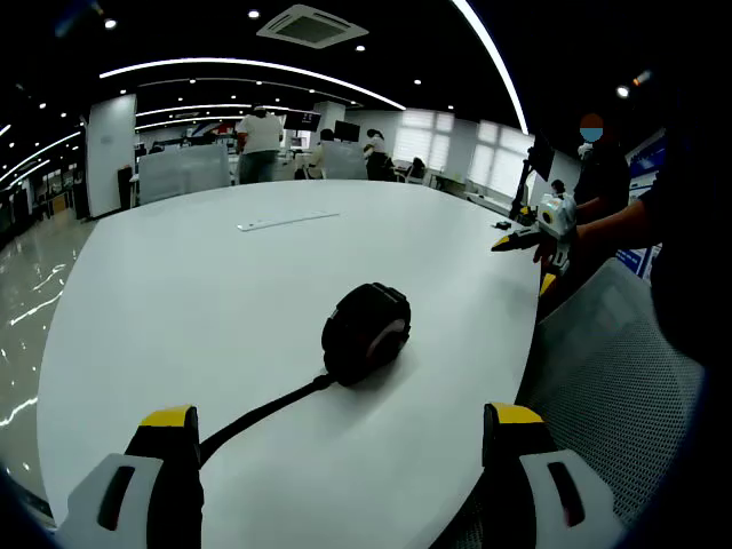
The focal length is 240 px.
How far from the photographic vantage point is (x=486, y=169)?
464.3 cm

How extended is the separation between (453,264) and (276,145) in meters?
2.872

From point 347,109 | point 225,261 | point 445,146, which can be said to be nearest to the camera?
point 225,261

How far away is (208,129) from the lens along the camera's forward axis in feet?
14.713

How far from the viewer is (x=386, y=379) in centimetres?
22.4

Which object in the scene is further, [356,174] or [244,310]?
[356,174]

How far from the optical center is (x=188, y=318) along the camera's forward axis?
0.244 meters

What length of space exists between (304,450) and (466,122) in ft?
22.119

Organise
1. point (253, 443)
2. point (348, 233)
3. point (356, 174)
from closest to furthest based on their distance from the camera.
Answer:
point (253, 443), point (348, 233), point (356, 174)

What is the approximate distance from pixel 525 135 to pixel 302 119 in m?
4.918

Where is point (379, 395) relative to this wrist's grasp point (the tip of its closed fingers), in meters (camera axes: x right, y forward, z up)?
(0.020, 0.092, -0.038)

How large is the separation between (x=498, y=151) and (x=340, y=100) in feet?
15.061

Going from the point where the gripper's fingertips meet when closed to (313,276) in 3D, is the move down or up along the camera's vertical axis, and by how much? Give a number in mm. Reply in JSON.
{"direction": "up", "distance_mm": 80}

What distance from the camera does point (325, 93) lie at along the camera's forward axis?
4.829m

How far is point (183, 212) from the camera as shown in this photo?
0.573m

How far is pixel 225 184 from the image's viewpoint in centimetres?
98.8

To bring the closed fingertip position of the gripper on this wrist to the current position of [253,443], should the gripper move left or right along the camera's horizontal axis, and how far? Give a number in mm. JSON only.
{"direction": "left", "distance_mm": 81}

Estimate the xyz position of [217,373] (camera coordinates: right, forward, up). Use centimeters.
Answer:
(-12.9, 19.5, -7.9)

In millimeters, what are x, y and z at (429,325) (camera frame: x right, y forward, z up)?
(99, 303, -46)

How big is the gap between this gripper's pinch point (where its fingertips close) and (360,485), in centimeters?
8.5

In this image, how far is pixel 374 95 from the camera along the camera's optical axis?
4.539 meters

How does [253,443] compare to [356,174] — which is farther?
[356,174]

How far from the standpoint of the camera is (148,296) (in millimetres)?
256

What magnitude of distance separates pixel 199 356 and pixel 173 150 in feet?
3.675

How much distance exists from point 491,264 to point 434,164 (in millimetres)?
6144

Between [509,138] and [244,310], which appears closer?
[244,310]

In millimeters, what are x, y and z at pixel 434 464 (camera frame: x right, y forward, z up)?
(65, 151, -141)
